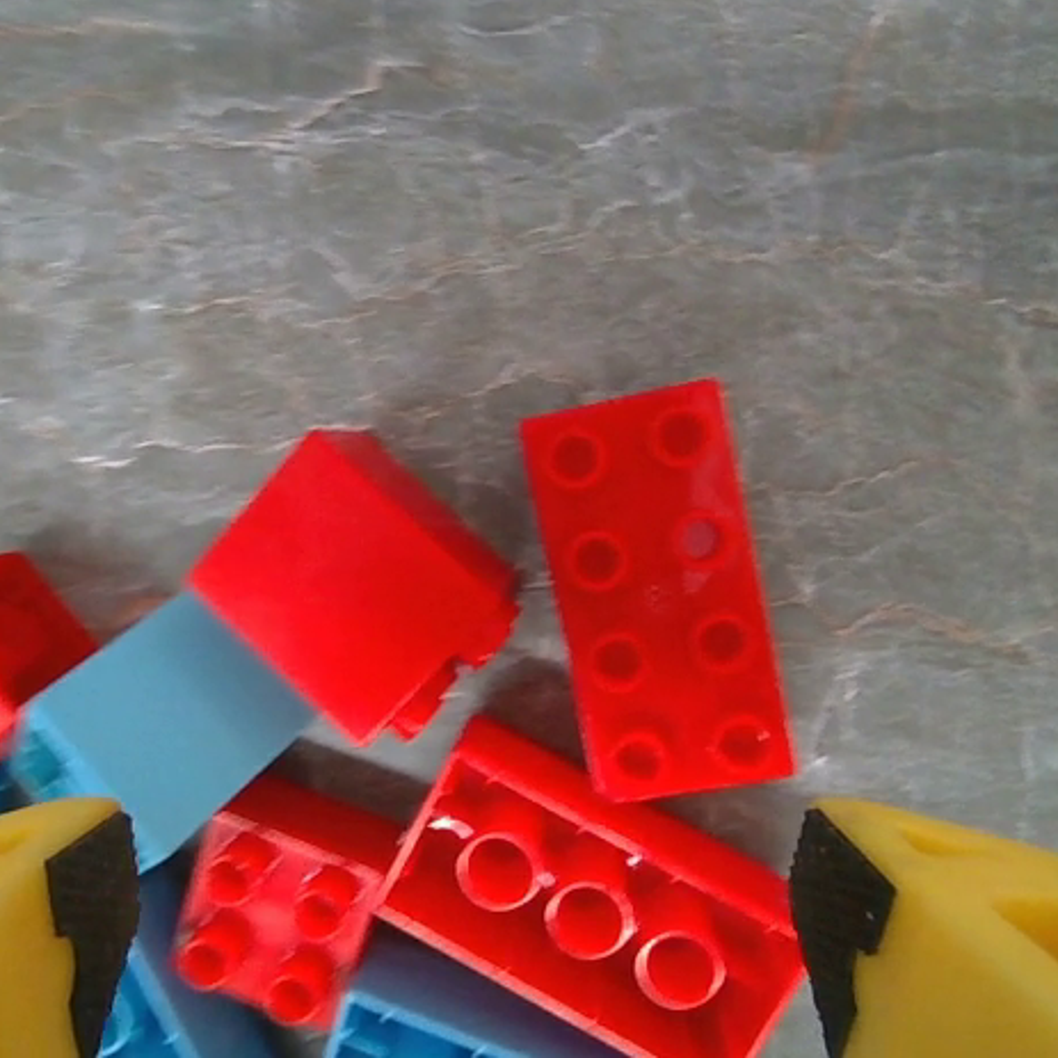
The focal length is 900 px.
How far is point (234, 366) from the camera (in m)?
0.167
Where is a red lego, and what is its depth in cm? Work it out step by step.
Pixel: (599, 908)
Endpoints: (423, 808), (779, 1009)
Size in pixels = sqrt((779 - 423)**2 + (1009 - 808)**2) = 409 px
Real size ~ 6.3 cm
Distance from the camera = focal length * real size / size in pixels = 900 * 6.3 / 409 = 13.9 cm
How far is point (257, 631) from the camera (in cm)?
13.8
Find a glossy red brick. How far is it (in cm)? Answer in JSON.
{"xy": [350, 579], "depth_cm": 13.5}
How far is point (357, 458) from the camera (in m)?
0.140
